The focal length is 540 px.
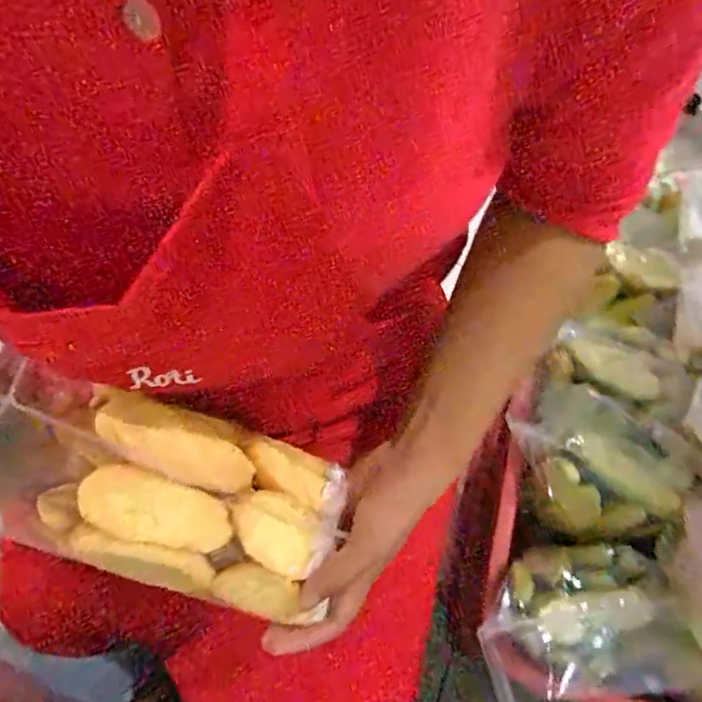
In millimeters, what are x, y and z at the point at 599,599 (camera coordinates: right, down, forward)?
(202, 203, 436)

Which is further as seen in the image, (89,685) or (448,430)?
(89,685)

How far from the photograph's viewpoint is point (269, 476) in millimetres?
336

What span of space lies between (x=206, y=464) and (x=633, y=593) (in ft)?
1.176

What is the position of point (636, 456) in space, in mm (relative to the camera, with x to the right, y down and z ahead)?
(253, 94, 478)

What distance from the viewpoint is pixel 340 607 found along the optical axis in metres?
0.360

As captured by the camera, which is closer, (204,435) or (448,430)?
(204,435)

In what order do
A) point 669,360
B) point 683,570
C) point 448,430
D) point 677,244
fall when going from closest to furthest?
1. point 448,430
2. point 683,570
3. point 669,360
4. point 677,244

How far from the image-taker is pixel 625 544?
44.9 centimetres

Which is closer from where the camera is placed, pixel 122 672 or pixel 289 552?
pixel 289 552

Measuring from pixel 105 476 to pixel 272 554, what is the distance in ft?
0.363

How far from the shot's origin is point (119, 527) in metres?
0.284

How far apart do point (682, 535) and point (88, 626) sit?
493 mm

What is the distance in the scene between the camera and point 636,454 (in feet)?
1.575

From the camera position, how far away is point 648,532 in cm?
44.2

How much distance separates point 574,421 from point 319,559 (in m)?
0.280

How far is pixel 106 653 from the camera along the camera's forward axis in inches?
17.52

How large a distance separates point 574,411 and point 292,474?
29.3 centimetres

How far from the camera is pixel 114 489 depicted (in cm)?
27.8

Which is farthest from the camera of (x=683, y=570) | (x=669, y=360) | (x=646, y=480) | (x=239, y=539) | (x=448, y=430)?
(x=669, y=360)

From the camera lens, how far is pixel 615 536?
455mm

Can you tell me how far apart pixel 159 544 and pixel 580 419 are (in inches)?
15.07

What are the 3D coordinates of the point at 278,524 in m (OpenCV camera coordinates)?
(-0.045, 0.107, 0.331)
